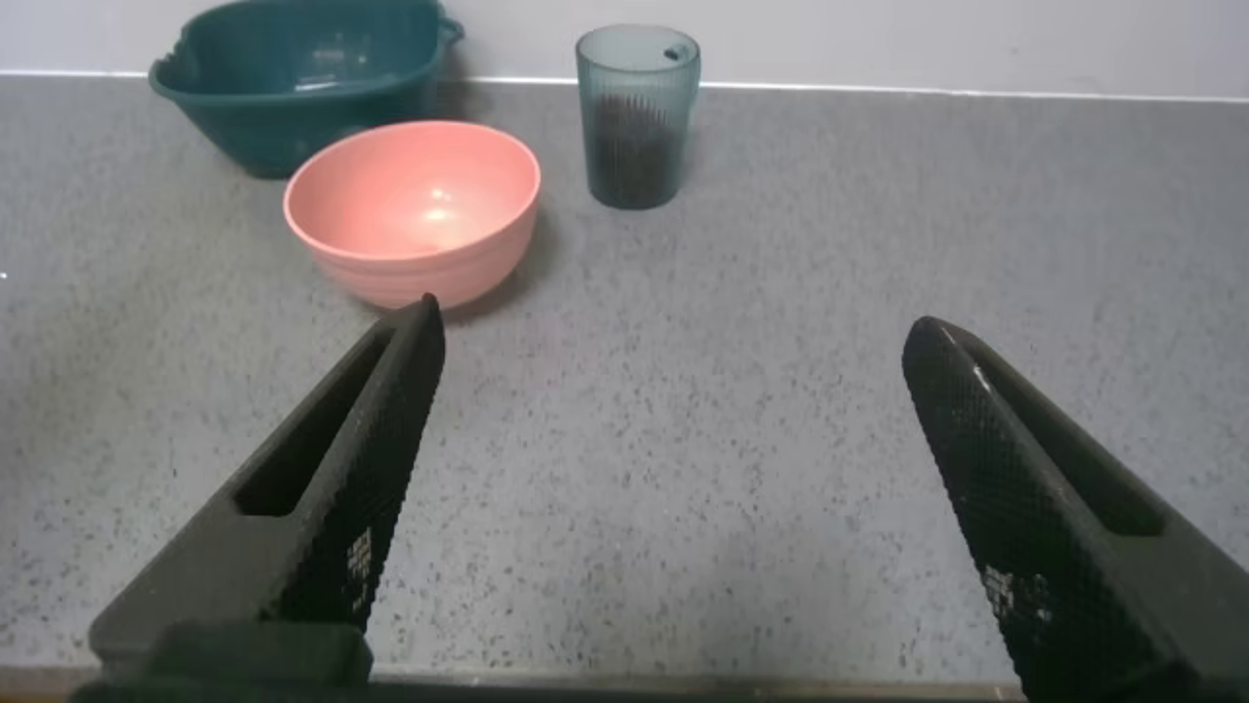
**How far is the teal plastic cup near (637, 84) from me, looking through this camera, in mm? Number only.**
407

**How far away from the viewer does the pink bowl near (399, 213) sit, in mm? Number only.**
437

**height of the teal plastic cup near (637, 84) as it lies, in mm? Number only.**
106

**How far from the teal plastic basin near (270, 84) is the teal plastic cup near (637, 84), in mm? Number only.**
373

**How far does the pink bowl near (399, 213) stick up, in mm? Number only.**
69

